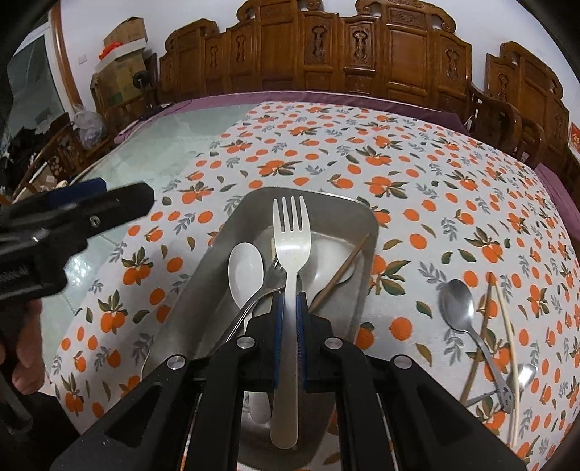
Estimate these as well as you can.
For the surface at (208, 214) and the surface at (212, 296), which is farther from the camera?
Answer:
the surface at (208, 214)
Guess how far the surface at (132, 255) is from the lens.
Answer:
24.5 cm
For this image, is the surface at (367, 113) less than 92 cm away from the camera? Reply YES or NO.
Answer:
YES
